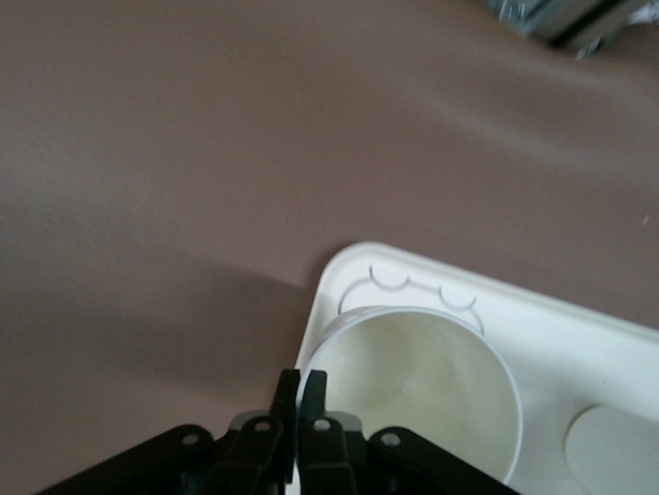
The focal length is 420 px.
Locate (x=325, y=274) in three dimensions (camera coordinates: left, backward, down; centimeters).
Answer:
(0.2, -25.7, 1.7)

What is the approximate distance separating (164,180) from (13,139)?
87 millimetres

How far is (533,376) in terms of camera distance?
28.0 cm

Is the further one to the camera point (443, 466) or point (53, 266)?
point (53, 266)

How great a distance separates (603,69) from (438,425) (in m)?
0.289

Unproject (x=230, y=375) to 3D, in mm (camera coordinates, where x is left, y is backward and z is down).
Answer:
(60, -251, 77)

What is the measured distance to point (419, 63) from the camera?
0.938 feet

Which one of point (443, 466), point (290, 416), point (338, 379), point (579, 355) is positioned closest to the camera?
point (443, 466)

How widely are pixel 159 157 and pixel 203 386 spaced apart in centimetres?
14.1

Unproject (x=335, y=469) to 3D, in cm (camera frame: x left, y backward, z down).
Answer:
(-0.1, -9.2, 5.0)

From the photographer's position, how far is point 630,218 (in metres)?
0.304

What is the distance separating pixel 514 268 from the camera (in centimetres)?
28.7

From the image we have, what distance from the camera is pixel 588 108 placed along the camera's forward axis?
0.996 feet

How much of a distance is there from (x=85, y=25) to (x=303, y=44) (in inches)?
5.20

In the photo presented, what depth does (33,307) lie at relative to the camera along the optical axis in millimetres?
234

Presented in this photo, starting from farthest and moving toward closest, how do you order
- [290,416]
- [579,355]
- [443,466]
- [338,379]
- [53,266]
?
1. [579,355]
2. [53,266]
3. [338,379]
4. [290,416]
5. [443,466]

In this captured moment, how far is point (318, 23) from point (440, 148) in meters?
0.117

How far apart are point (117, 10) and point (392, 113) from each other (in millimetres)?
183

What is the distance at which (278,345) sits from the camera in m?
0.257

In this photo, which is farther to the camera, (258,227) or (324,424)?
(258,227)

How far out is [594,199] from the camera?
30.0 cm

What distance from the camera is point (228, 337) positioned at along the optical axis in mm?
252

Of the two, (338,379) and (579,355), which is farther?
(579,355)
